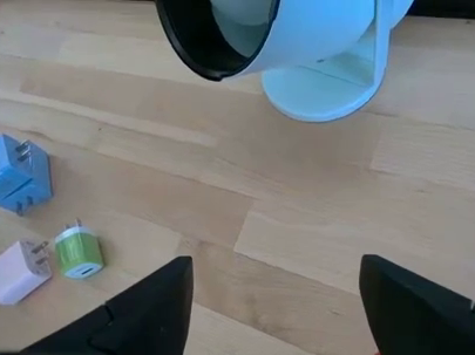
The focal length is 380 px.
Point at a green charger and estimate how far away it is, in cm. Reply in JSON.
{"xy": [76, 243], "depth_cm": 31.6}
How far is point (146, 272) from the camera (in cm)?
31.8
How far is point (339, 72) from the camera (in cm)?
31.4
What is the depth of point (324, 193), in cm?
29.4
